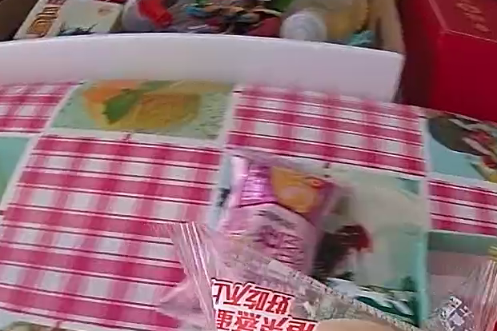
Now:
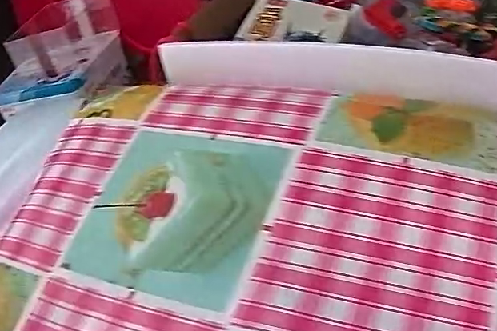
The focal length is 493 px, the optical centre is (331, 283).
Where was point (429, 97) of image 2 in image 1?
[170, 78]
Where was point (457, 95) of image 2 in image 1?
[197, 72]
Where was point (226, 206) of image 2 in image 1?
out of view
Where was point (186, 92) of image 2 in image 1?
out of view
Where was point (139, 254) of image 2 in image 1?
out of view
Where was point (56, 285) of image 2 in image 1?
out of view
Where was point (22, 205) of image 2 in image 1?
out of view
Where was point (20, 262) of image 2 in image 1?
out of view
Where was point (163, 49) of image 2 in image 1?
out of view
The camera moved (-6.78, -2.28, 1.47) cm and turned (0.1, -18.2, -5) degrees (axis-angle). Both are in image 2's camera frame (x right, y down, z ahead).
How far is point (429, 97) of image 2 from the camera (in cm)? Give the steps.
Match in image 1: (170, 78)
Lens distortion: too large to triangulate
Depth by eye: about 33.6 cm
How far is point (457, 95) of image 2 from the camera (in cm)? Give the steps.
Match in image 1: (197, 72)
Lens distortion: too large to triangulate
Depth by eye: about 33.0 cm
